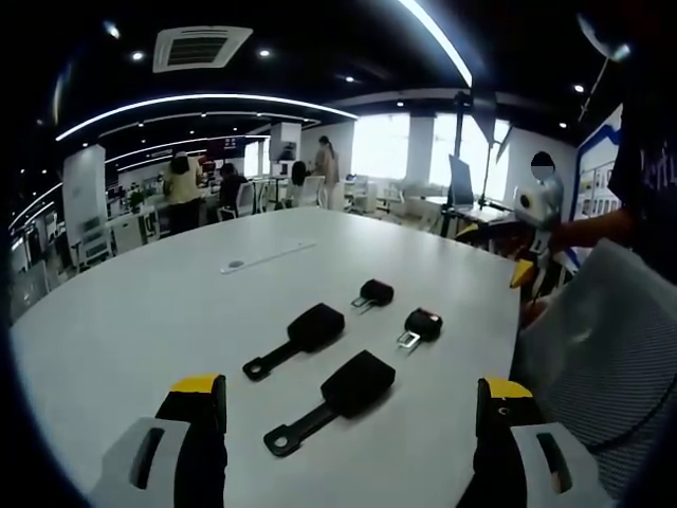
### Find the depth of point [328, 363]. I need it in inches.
10.3

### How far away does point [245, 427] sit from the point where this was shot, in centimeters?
16.7

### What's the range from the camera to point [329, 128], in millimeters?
5293

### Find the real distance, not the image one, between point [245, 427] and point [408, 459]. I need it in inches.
6.4

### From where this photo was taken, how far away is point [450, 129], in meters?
3.586

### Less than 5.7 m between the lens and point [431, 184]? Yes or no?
Yes

